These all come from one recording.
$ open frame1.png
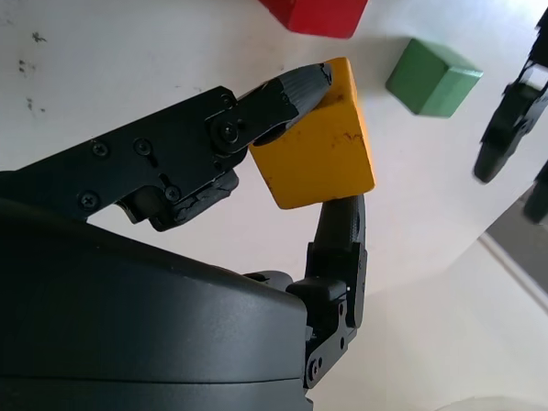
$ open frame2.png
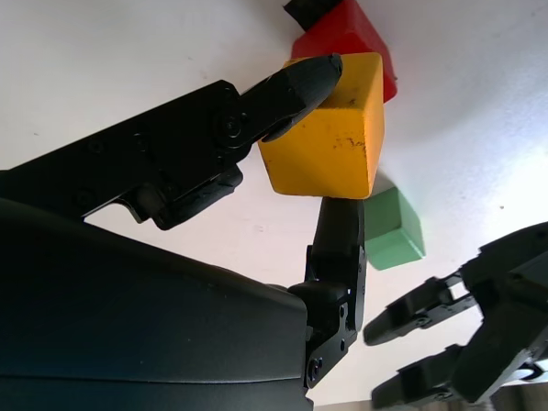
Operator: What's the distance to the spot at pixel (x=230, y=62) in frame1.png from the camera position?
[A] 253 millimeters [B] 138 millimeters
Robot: [A] 253 millimeters
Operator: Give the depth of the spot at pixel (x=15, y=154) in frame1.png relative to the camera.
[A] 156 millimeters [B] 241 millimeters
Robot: [B] 241 millimeters
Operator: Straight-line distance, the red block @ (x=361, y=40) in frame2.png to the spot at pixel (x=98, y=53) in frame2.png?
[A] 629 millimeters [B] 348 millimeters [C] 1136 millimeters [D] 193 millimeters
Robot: [D] 193 millimeters
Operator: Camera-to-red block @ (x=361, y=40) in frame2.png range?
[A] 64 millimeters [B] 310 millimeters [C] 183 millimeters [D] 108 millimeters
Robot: [C] 183 millimeters
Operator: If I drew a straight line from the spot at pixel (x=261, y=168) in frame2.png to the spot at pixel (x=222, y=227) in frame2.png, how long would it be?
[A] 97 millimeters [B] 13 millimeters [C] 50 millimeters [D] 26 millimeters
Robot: [A] 97 millimeters
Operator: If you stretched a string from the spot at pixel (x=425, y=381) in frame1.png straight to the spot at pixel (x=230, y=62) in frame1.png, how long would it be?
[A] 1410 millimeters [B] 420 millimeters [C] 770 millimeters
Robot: [C] 770 millimeters
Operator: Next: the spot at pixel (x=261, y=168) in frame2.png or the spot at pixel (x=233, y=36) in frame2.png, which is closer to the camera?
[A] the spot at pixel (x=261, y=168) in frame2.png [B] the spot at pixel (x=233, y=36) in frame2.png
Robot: [B] the spot at pixel (x=233, y=36) in frame2.png
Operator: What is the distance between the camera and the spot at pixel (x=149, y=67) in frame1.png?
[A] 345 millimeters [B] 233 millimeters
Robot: [B] 233 millimeters
